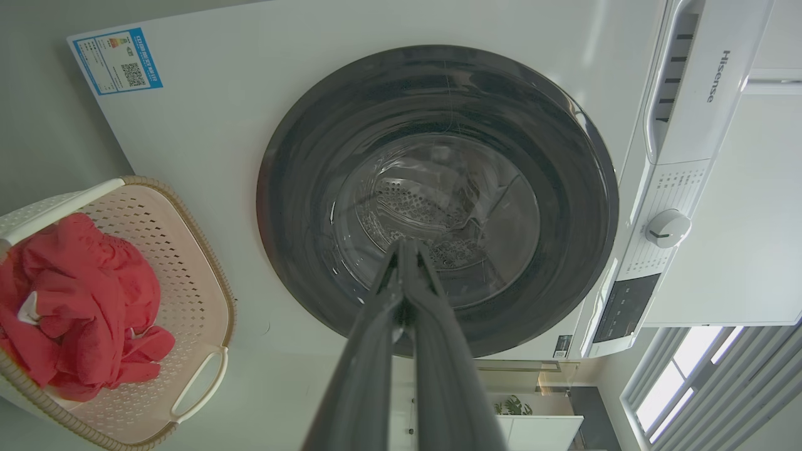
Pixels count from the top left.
Query: Tell me the width of the white round dial in the real world.
1) 5 cm
2) 3 cm
3) 22 cm
4) 11 cm
Result: 1
Query: Estimate how far from the lens the laundry basket is.
1) 111 cm
2) 66 cm
3) 40 cm
Result: 3
Query: What's the z-distance of the red cloth from the camera?
1) 36 cm
2) 56 cm
Result: 1
Query: Report the point-to-point distance between the white side handle at (221, 351) and the laundry basket at (129, 418).
1) 5 cm
2) 8 cm
3) 3 cm
4) 14 cm
Result: 4
Query: distance from the red cloth at (84, 270) to the white round dial at (669, 226)?
1) 78 cm
2) 49 cm
3) 124 cm
Result: 1
